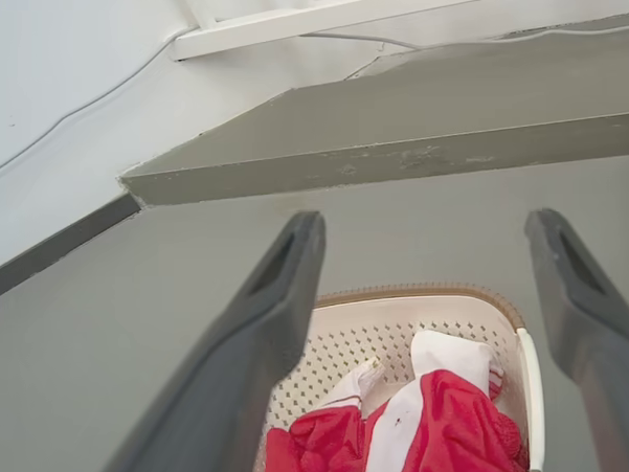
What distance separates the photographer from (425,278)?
2.168 ft

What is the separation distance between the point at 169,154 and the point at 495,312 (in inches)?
30.12

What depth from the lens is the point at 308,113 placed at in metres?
0.96

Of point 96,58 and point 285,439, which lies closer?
point 285,439

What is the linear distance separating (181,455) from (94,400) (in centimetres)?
75.1

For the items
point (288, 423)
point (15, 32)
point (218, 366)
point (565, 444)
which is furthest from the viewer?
point (15, 32)

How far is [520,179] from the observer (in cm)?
71.8

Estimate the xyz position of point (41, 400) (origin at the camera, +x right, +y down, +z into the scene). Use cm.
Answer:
(-36.3, 22.0, 78.5)

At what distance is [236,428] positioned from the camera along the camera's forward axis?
73 mm

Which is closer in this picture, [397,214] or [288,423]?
[288,423]

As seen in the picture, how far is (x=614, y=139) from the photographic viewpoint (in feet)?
2.16

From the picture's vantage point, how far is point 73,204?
1.02 meters

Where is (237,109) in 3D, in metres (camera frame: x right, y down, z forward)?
(-0.150, -0.254, 1.046)

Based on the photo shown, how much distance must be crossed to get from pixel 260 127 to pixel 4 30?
41.3 centimetres

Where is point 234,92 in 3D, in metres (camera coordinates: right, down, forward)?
(-0.152, -0.283, 1.025)

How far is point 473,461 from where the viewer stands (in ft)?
1.27

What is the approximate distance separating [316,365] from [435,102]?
1.610ft

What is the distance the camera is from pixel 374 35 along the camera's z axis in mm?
1017

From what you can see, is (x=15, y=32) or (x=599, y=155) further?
(x=15, y=32)

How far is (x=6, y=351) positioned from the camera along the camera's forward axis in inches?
35.33

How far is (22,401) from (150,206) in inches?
15.53

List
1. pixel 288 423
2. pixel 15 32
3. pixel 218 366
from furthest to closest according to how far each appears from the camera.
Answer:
1. pixel 15 32
2. pixel 288 423
3. pixel 218 366

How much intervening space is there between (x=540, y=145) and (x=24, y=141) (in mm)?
839
